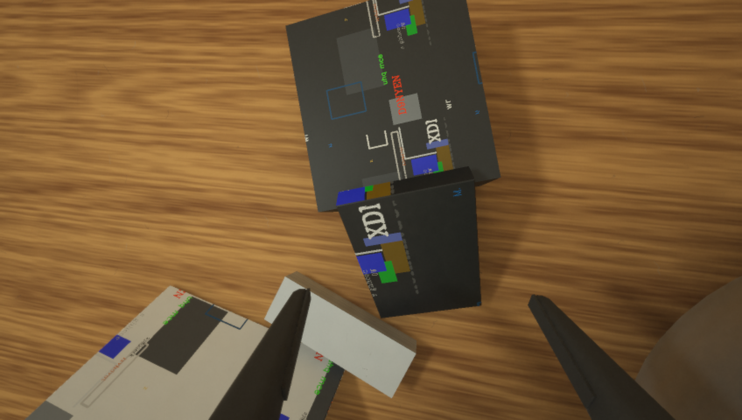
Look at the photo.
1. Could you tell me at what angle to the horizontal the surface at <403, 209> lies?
approximately 38 degrees
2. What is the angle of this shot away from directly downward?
approximately 10 degrees
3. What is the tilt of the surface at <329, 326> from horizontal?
approximately 0 degrees
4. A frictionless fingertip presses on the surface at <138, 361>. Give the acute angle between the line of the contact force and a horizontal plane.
approximately 37 degrees
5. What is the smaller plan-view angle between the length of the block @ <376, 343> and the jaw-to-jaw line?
approximately 26 degrees
